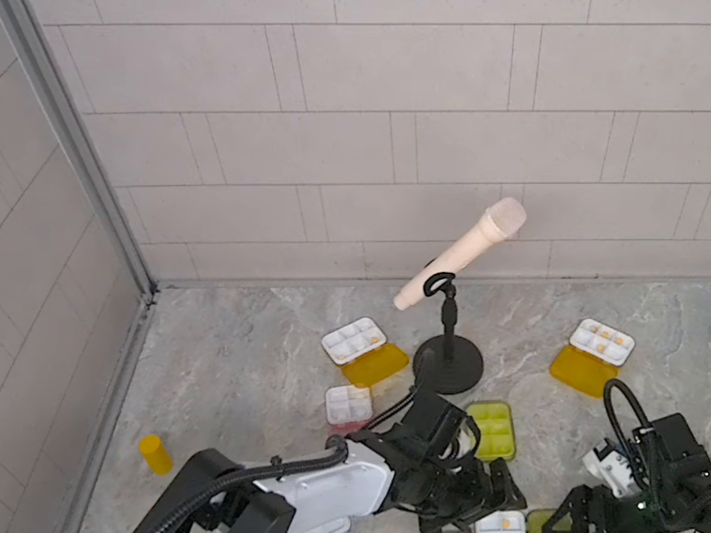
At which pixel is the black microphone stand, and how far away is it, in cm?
(449, 363), 109.9 cm
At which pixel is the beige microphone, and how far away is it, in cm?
(507, 218), 87.3 cm
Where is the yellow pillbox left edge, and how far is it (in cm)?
(162, 454), 98.7 cm
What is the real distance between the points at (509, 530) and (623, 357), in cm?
35.3
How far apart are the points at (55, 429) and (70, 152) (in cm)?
40.4
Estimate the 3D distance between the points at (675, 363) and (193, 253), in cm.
84.5
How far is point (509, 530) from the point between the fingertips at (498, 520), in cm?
4.0
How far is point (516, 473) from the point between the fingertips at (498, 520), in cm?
10.6
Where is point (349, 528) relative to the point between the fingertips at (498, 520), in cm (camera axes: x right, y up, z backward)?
-19.7, -1.7, -2.3
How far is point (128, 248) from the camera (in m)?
1.177
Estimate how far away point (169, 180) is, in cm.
109.7
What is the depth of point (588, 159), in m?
1.087
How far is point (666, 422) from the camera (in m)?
0.777
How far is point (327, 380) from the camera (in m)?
1.091
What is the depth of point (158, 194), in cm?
112.7
